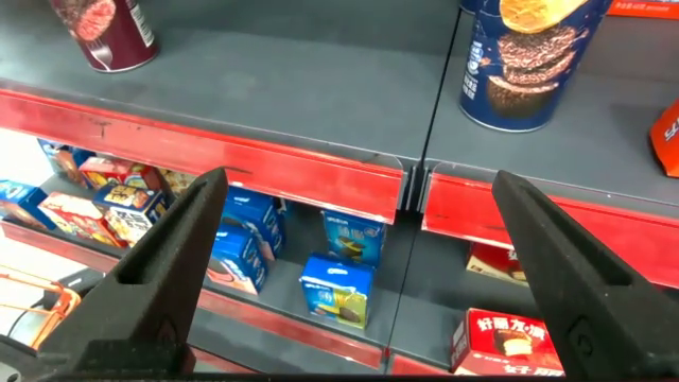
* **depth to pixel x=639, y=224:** 20.2 centimetres
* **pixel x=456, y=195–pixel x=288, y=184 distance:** 12.4 centimetres
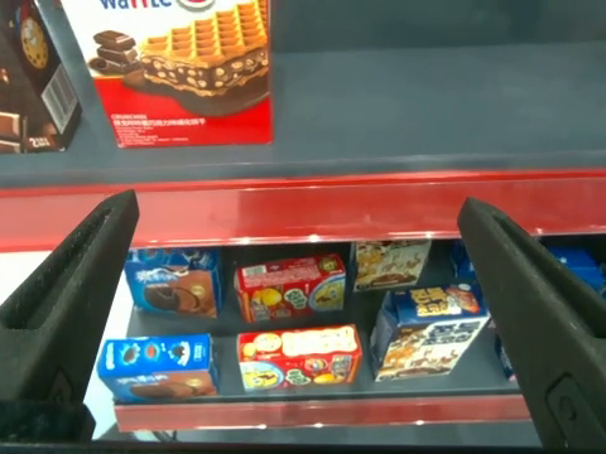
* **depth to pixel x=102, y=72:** 19.8 centimetres
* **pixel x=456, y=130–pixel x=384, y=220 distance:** 7.7 centimetres
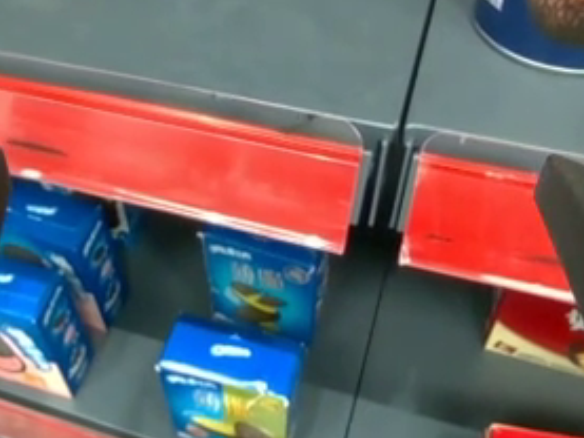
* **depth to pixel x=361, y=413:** 57.6 centimetres
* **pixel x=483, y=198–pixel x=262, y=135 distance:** 7.8 centimetres
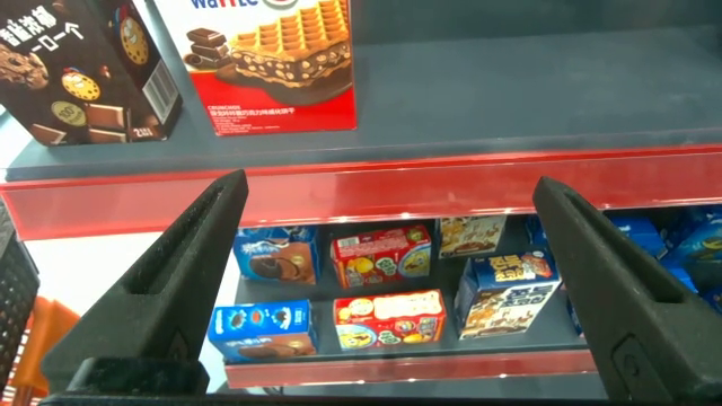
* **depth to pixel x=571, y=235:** 10.2 centimetres
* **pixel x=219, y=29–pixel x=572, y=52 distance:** 27.5 centimetres
